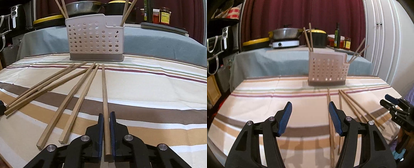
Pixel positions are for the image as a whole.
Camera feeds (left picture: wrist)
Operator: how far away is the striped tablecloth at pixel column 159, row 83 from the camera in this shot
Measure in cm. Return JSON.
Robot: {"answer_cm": 20.5}
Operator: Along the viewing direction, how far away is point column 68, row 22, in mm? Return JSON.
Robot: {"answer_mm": 306}
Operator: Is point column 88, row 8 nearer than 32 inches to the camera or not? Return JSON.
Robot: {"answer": true}
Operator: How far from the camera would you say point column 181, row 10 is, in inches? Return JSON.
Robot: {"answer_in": 26.0}
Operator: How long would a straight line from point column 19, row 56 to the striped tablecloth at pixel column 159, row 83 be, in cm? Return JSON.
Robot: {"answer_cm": 97.8}
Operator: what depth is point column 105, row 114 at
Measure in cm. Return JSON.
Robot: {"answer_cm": 13.2}
